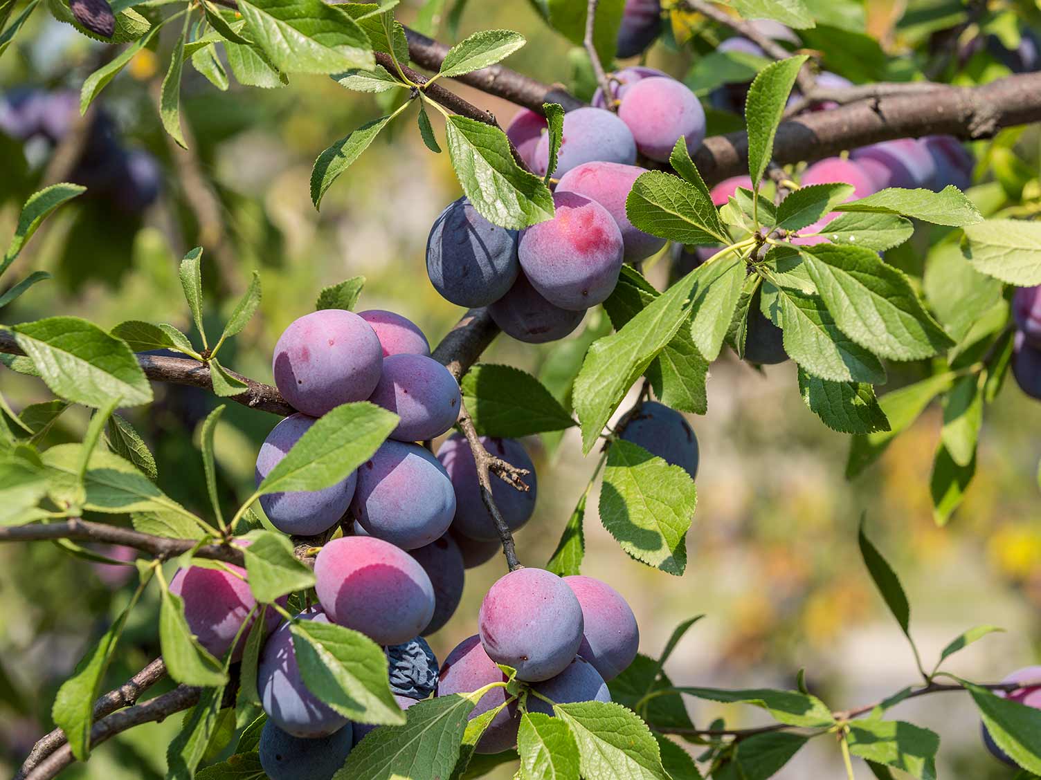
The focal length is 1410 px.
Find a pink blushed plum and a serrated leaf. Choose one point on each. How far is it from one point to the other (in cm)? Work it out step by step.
Pink blushed plum: at (374, 589), depth ≈ 45.1 cm
Serrated leaf: at (873, 303), depth ≈ 45.9 cm
Difference in the image plane ≈ 18.6 cm
Depth difference = 45.9 − 45.1 = 0.8 cm
Total distance = √(difference in the image plane² + depth difference²) = √(18.6² + 0.8²) = 18.6 cm
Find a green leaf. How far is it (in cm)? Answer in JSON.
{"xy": [772, 703], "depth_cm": 58.6}
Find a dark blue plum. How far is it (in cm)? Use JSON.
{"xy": [471, 256], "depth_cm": 52.7}
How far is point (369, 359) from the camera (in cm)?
48.5
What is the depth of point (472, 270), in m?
0.528
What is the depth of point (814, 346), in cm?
48.0
